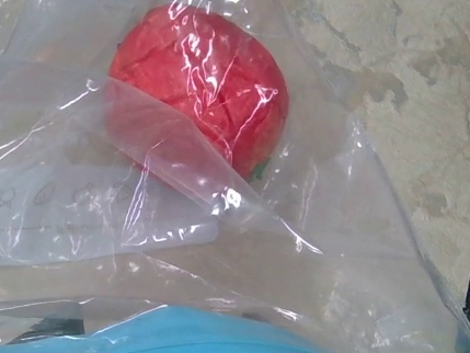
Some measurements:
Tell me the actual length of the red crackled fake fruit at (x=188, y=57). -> around 0.064 meters
